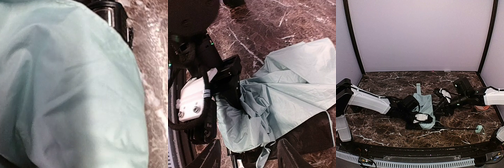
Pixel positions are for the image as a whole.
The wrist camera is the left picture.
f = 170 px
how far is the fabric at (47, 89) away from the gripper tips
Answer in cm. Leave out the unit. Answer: 6.8
